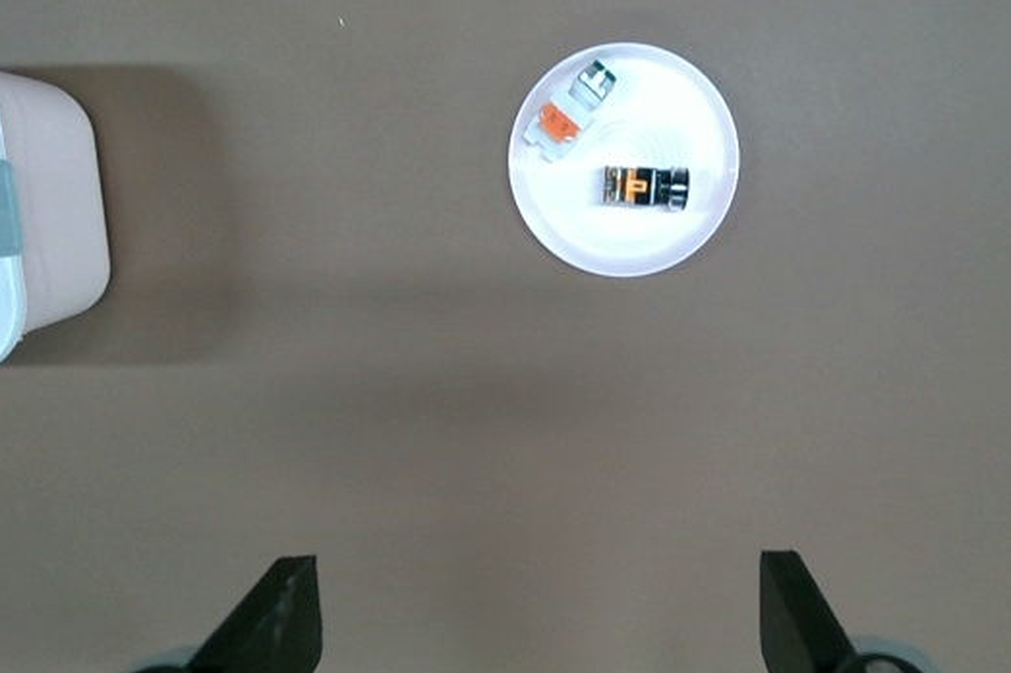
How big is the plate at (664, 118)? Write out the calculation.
Physical span ~ 18.4 cm
Opposite edges: (624, 43), (624, 275)
Span in the image = 275 - 43 = 232 px
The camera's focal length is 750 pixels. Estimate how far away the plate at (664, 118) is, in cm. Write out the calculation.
Distance = focal length * physical span / span in the image = 750 * 18.4 / 232 = 59.5 cm
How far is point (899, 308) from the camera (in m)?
0.621
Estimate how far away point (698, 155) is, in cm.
60.1
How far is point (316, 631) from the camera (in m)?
0.148
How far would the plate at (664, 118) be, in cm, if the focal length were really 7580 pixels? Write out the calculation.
Distance = focal length * physical span / span in the image = 7580 * 18.4 / 232 = 601.2 cm
